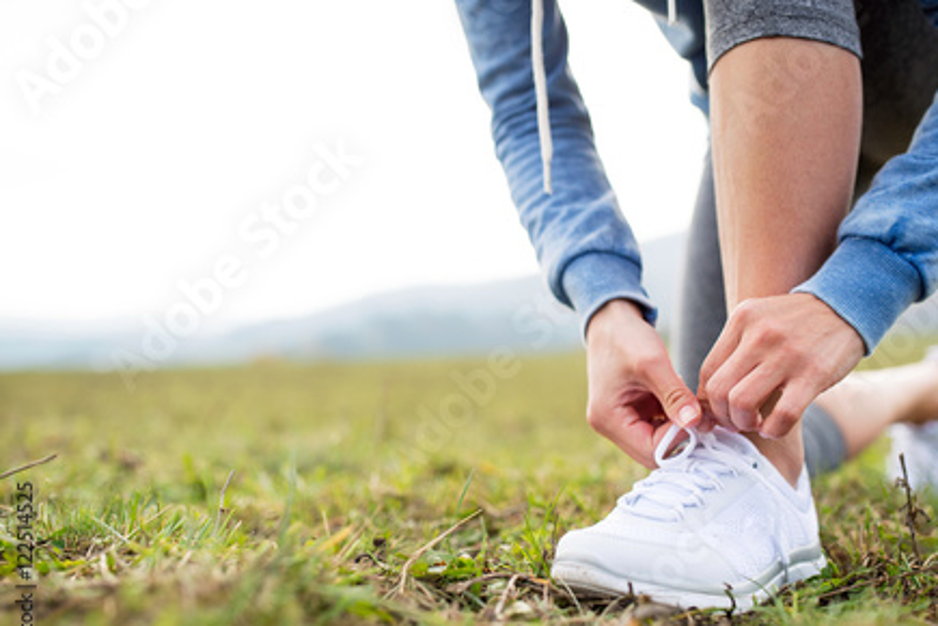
How far apart are the small twig on ground @ (911, 506) and the shoe sole @ (691, 599) in real space, point to point?
(1) 20.1 centimeters
(2) 7.6 centimeters
(3) 12.4 centimeters
(4) 4.7 centimeters
(1)
Report the depth value at the small twig on ground @ (911, 506).
(1) 97.2 centimeters
(2) 67.8 centimeters
(2)
The shoe sole @ (691, 599) — depth?
(1) 34.6 centimeters
(2) 184.4 centimeters
(3) 105.5 centimeters
(4) 60.4 centimeters
(4)
